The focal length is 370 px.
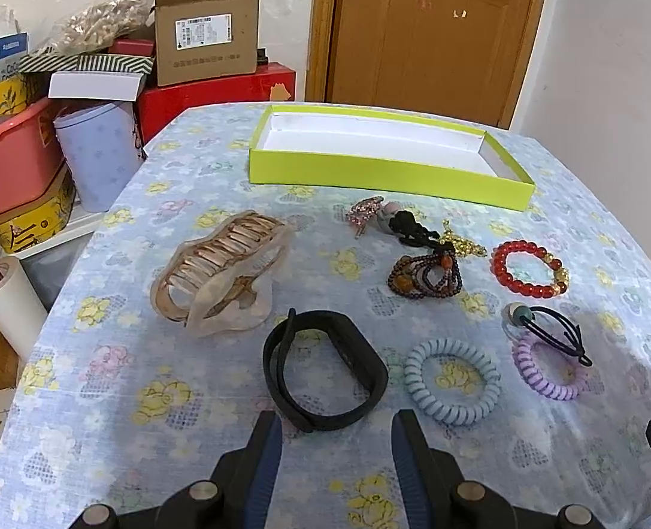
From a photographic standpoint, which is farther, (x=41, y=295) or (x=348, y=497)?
(x=41, y=295)

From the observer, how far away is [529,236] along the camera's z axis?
0.31 m

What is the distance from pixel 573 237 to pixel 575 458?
252 millimetres

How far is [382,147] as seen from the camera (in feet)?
1.36

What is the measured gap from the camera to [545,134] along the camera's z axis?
130.3cm

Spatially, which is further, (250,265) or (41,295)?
(41,295)

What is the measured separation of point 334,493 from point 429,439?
54 mm

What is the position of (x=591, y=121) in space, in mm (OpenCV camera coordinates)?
(998, -600, 1070)

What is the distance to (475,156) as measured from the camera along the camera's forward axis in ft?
1.43

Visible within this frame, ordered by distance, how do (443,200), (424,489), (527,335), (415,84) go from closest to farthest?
(424,489)
(527,335)
(443,200)
(415,84)

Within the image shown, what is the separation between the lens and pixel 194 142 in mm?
404

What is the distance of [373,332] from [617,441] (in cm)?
17.2

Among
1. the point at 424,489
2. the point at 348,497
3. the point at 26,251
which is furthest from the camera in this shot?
the point at 26,251

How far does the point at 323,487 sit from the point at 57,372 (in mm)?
161

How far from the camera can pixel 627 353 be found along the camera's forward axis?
0.21m

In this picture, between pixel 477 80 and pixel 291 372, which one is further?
pixel 477 80

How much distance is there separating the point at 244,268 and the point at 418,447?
12.3 cm

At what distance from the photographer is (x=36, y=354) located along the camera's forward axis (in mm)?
170

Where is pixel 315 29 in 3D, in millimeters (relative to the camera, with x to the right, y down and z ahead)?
(-34, -695, 919)

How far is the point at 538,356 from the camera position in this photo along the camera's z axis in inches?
7.87

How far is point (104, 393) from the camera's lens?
0.522ft

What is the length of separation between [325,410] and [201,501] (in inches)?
4.21

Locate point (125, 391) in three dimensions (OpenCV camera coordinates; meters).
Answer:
(-0.105, 0.062, 0.162)
